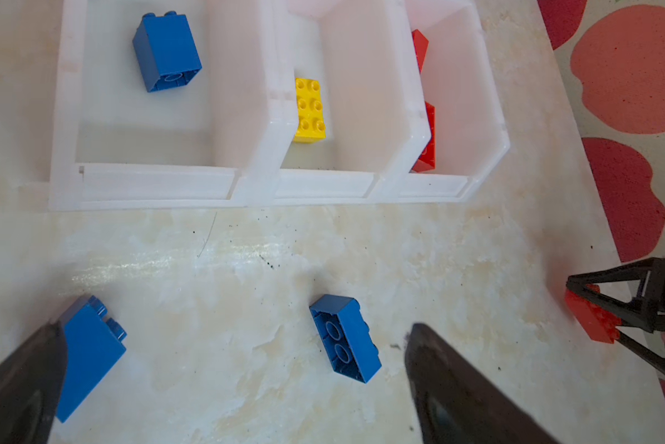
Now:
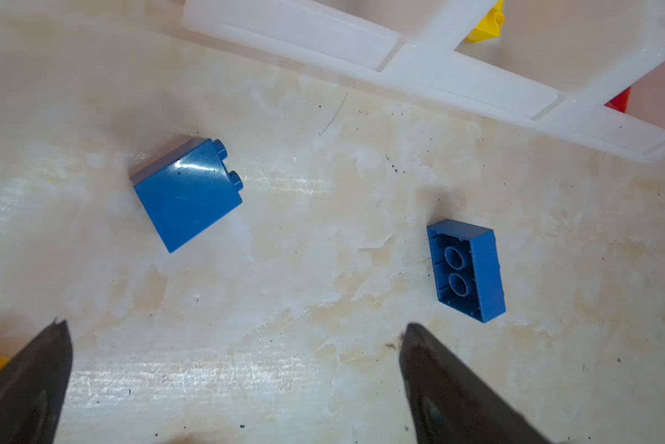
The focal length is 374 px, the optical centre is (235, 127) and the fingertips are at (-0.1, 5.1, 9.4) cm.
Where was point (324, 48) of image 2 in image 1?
[177, 195]
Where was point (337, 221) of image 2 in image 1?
[228, 329]
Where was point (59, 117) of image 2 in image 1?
out of view
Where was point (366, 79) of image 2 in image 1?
[221, 206]
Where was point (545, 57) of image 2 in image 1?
[361, 145]
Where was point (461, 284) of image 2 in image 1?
[344, 353]
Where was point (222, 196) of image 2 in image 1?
[106, 349]
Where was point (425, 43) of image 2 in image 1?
[253, 172]
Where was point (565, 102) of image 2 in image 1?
[379, 181]
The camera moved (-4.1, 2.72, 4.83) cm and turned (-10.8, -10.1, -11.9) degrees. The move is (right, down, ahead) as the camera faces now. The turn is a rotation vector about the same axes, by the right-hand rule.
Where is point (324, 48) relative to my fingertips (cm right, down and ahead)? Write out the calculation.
Match in image 1: (177, 195)
Lens distortion: small
Corrected for the turn = (177, 195) rotated by (10.8, 10.1, 11.9) degrees = (238, 117)
Disparity in x = 238 - 324 = -86 px
Pixels from centre = 238 - 235 = 3 px
Depth = (focal length · move right - pixels from centre · move ahead) / disparity = (374 · (-4.1) - 3 · 4.83) / (-86) = (-1533.4 - 14.49) / (-86) = -1547.89 / (-86) = 18.0 cm
Right of the camera ≈ 4.2 cm
Down from the camera ≈ -3.5 cm
Offset = (right, down, depth) - fingertips = (4.2, -3.5, 18.0) - (-0.1, 5.1, 9.4) = (4.3, -8.6, 8.6) cm
Is that point where the fingertips would close? no
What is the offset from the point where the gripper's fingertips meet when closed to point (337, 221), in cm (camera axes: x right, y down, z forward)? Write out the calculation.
Match in image 1: (228, 329)
Lens distortion: small
Corrected for the turn = (228, 329) rotated by (10.8, 10.1, 11.9) degrees = (260, 248)
Disparity in x = 260 - 337 = -77 px
Pixels from centre = 260 - 235 = 25 px
Depth = (focal length · move right - pixels from centre · move ahead) / disparity = (374 · (-4.1) - 25 · 4.83) / (-77) = (-1533.4 - 120.75) / (-77) = -1654.15 / (-77) = 21.5 cm
Right of the camera ≈ 5.8 cm
Down from the camera ≈ 5.0 cm
Offset = (right, down, depth) - fingertips = (5.8, 5.0, 21.5) - (-0.1, 5.1, 9.4) = (5.9, -0.1, 12.1) cm
Is that point where the fingertips would close? no
